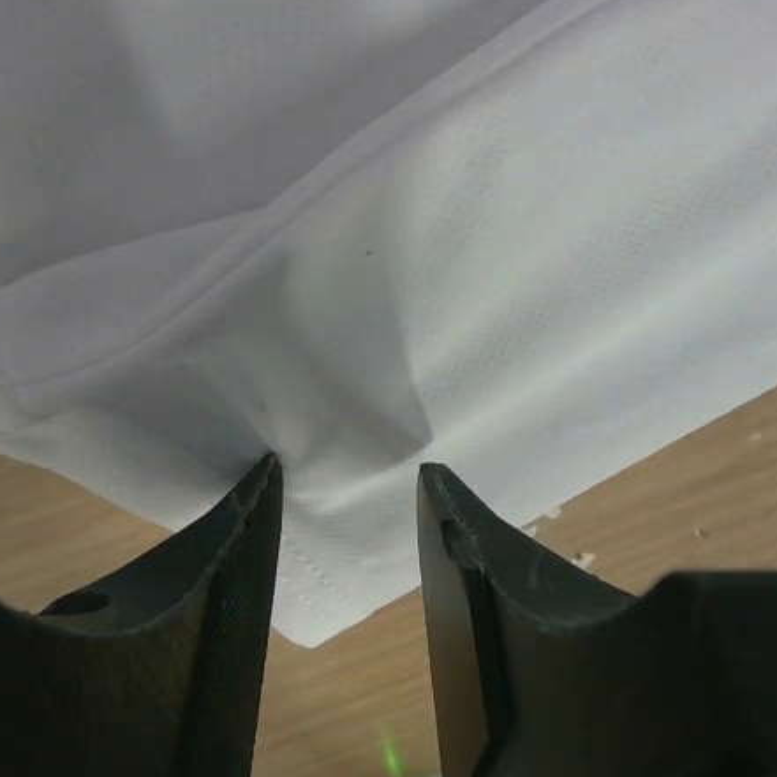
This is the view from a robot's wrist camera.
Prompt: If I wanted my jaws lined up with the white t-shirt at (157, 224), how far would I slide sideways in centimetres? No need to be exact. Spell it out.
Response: Three centimetres left

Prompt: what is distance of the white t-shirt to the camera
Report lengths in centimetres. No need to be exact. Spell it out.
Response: Ten centimetres

